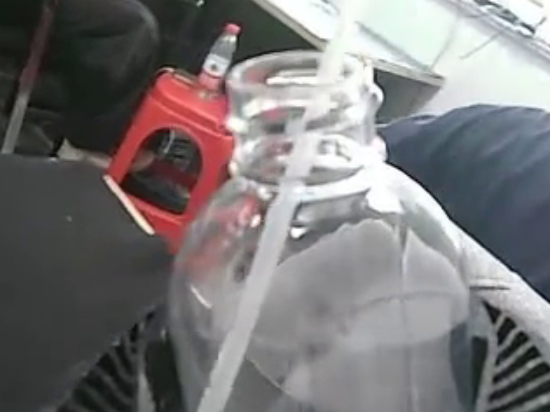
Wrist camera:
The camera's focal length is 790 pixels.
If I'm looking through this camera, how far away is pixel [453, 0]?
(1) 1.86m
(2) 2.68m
(2)

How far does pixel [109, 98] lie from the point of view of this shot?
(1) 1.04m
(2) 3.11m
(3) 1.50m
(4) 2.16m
(3)

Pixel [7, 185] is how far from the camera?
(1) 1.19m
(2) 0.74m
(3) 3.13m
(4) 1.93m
(2)

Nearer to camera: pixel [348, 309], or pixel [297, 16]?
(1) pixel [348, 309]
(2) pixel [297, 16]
(1)

